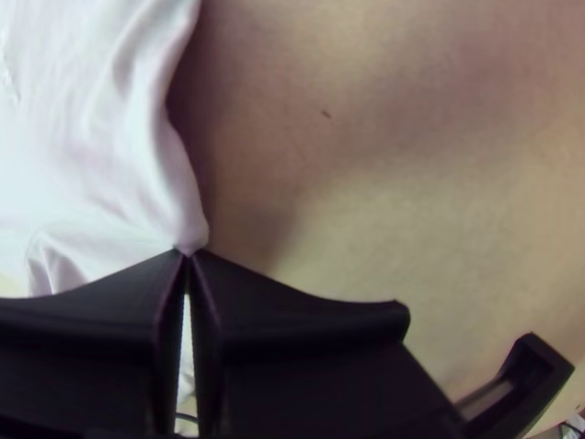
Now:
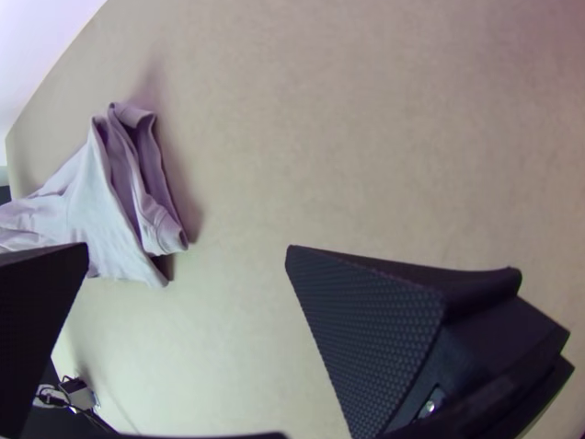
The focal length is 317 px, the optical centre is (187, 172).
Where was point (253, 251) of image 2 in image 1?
out of view
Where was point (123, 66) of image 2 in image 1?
out of view
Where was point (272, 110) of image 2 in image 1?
out of view
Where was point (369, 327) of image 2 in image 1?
on the gripper
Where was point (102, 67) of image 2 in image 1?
out of view
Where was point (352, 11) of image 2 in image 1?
out of view
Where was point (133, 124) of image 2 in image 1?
out of view
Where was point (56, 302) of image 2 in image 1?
on the gripper
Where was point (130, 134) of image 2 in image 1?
out of view
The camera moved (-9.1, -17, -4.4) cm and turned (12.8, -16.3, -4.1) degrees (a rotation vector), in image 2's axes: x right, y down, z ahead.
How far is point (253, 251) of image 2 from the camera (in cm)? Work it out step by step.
Match in image 1: out of view, so can't triangulate
Depth by eye ≈ 23.8 cm
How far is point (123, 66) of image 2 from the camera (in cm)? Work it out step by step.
Match in image 1: out of view, so can't triangulate
Depth by eye ≈ 34.6 cm
